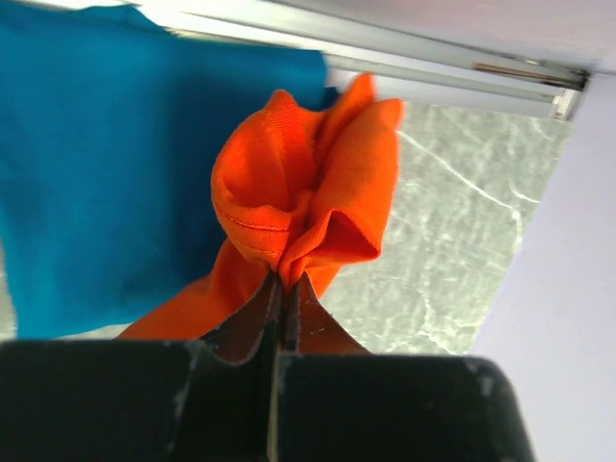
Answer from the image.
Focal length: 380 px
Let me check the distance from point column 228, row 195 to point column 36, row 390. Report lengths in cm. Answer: 12.0cm
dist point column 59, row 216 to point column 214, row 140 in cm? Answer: 10.5cm
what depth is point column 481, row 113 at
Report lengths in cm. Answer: 39.7cm
